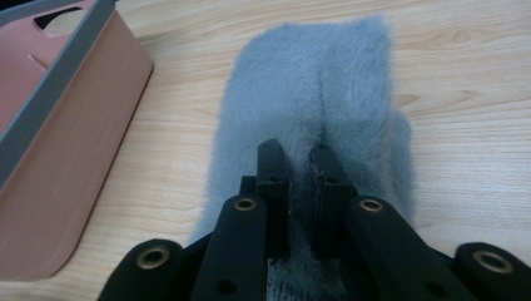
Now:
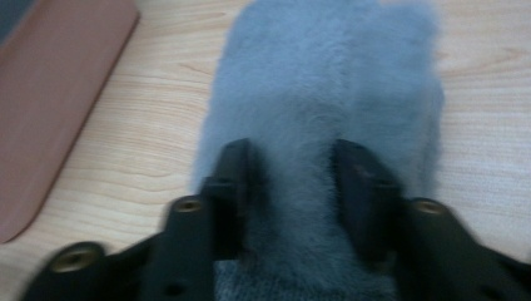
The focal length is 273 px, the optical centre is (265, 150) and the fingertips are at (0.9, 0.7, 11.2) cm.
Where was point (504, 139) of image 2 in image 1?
[467, 164]
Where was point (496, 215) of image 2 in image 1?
[466, 225]
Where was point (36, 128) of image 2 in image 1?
[76, 173]
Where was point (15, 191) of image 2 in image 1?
[60, 229]
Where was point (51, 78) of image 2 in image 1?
[88, 128]
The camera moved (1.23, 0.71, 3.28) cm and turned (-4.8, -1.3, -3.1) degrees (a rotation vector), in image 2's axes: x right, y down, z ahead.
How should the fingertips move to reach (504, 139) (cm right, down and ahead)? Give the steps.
Match in image 1: (467, 164)
Lens distortion: small
Without the rotation = (467, 164) rotated by (4.8, 1.3, 3.1) degrees = (476, 152)
Disparity in x = 476 - 504 = -28 px
Pixels from centre = 476 - 265 = 211 px
Depth = (focal length * move right - pixels from centre * move ahead) / disparity = (273 * 1.23 - 211 * 3.28) / (-28) = (335.79 - 692.08) / (-28) = -356.29 / (-28) = 12.7 cm
Right of the camera = (x - centre x) * depth / focal length = (504 - 265) * 12.7 / 273 = 11.1 cm
Down from the camera = (y - centre y) * depth / focal length = (139 - 150) * 12.7 / 273 = -0.5 cm
From the fingertips = (right, down, depth) - fingertips = (11.1, -0.5, 12.7) - (0.9, 0.7, 11.2) = (10.2, -1.2, 1.5) cm
Between the fingers? no
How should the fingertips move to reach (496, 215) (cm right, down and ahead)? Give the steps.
Match in image 1: (466, 225)
Lens distortion: small
Without the rotation = (466, 225) rotated by (4.8, 1.3, 3.1) degrees = (468, 213)
Disparity in x = 468 - 496 = -28 px
Pixels from centre = 468 - 265 = 203 px
Depth = (focal length * move right - pixels from centre * move ahead) / disparity = (273 * 1.23 - 203 * 3.28) / (-28) = (335.79 - 665.84) / (-28) = -330.05 / (-28) = 11.8 cm
Right of the camera = (x - centre x) * depth / focal length = (496 - 265) * 11.8 / 273 = 10.0 cm
Down from the camera = (y - centre y) * depth / focal length = (215 - 150) * 11.8 / 273 = 2.8 cm
From the fingertips = (right, down, depth) - fingertips = (10.0, 2.8, 11.8) - (0.9, 0.7, 11.2) = (9.1, 2.1, 0.6) cm
Between the fingers? no
